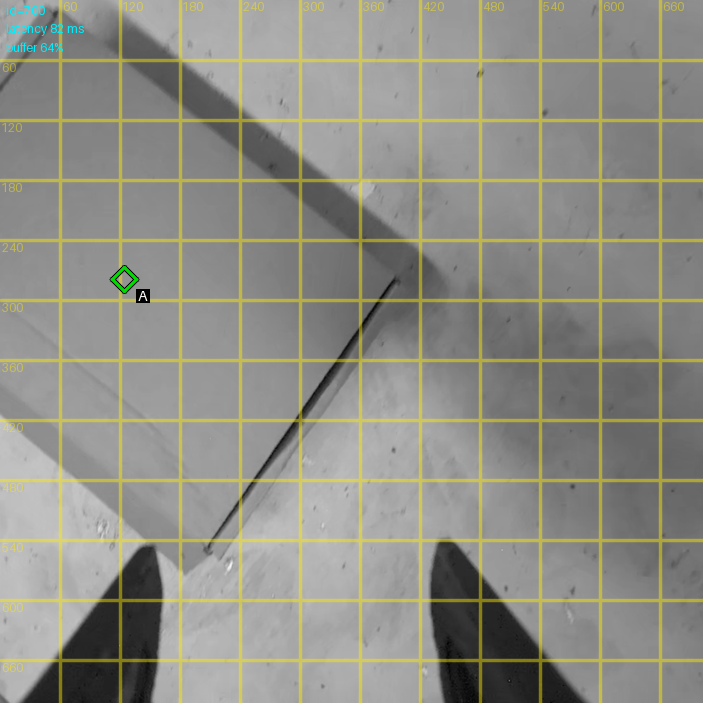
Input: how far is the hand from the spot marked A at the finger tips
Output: around 15.2 cm
